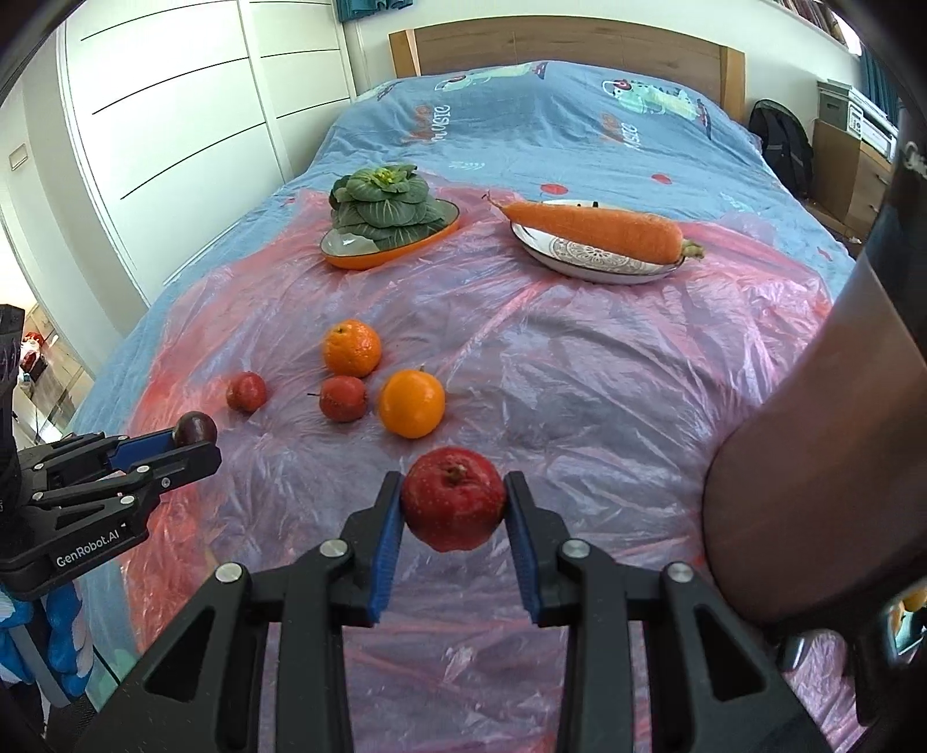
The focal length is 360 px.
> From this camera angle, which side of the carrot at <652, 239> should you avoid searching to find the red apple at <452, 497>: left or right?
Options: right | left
right
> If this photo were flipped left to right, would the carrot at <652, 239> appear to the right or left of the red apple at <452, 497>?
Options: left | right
left
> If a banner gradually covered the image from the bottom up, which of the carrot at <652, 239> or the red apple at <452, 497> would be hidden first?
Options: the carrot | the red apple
the red apple
